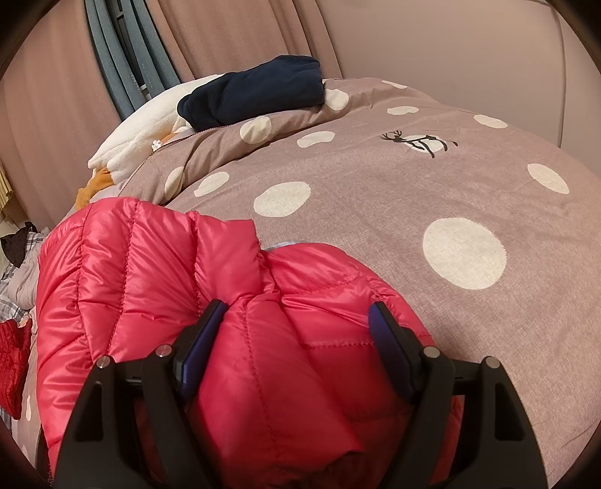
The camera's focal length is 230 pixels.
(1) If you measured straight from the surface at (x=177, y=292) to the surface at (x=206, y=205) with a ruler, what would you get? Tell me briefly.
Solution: Around 8.8 inches, point to point.
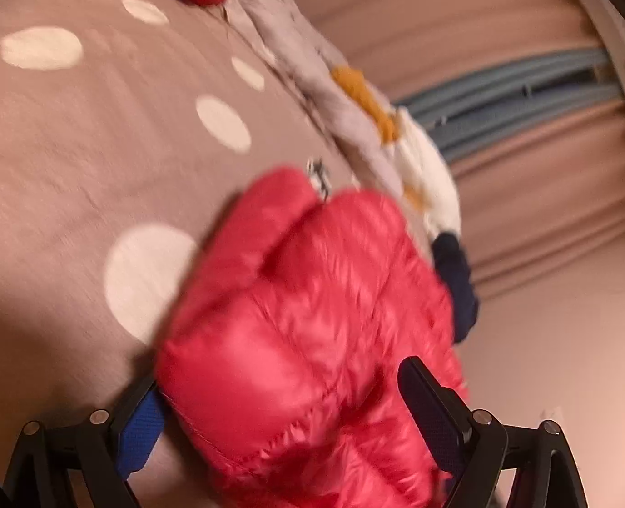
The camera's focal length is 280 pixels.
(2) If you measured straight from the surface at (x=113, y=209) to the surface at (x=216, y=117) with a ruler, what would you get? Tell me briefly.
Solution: Around 5.9 inches, point to point.
